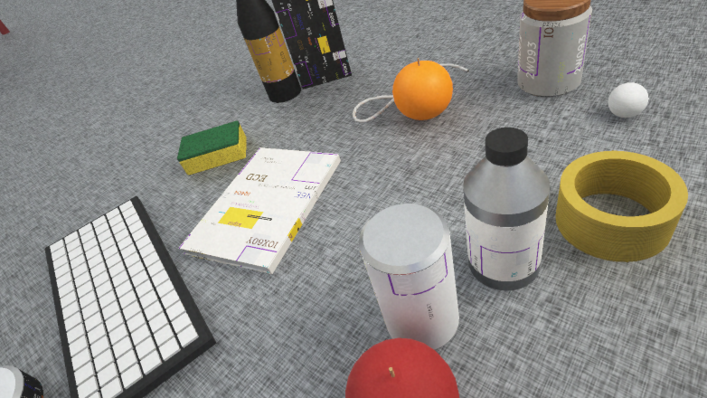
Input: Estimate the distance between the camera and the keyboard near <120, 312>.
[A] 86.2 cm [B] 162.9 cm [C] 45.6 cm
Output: [C] 45.6 cm
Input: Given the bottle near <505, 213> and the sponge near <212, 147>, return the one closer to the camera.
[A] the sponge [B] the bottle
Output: [B] the bottle
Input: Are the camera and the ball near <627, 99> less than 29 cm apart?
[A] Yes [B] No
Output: [B] No
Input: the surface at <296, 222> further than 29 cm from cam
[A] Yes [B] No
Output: [A] Yes
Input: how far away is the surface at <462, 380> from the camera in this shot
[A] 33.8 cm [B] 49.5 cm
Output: [A] 33.8 cm
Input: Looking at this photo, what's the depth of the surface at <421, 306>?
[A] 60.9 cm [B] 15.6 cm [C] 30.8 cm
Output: [C] 30.8 cm
